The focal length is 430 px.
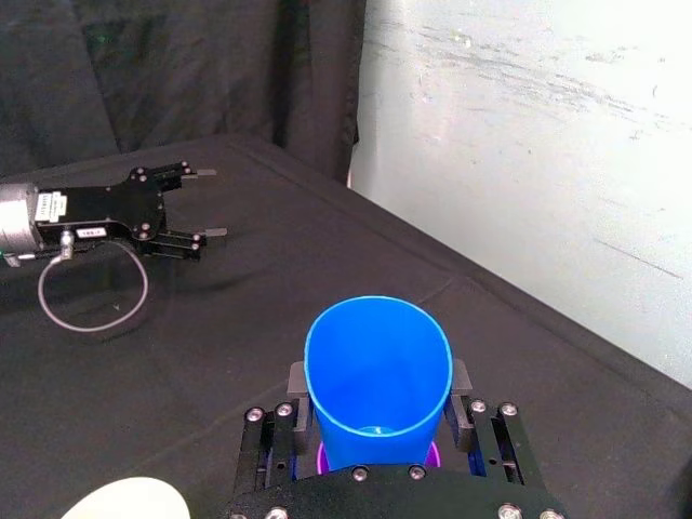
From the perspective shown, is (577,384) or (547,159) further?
(547,159)

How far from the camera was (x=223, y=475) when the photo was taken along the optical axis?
0.962 feet

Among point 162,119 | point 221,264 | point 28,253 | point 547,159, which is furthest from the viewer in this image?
point 162,119

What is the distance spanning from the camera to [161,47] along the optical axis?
69.8cm

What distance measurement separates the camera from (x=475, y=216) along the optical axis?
0.827 metres

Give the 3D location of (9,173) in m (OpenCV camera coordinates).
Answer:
(-0.539, -0.147, 0.666)

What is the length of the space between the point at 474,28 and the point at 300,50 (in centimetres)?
32.6

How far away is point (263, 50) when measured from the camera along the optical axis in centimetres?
78.4

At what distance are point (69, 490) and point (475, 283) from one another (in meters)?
0.402

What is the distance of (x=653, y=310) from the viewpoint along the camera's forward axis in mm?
614

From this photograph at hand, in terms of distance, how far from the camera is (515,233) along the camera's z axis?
0.764 metres

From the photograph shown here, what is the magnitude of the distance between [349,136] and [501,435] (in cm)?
79.5

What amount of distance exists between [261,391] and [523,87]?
1.975 ft

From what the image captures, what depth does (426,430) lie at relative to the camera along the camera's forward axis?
156mm

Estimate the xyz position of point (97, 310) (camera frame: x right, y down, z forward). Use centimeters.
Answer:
(-25.1, 4.4, 42.1)

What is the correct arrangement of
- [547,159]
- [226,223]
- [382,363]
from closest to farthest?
[382,363] → [226,223] → [547,159]

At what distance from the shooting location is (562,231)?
68.9cm

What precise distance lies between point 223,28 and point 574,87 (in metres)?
0.578

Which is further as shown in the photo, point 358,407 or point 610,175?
point 610,175

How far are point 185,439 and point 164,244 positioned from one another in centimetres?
15.8

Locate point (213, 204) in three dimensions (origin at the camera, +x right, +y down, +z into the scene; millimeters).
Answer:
(-194, -87, 603)

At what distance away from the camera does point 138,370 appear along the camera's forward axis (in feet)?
1.193

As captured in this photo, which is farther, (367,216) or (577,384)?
(367,216)
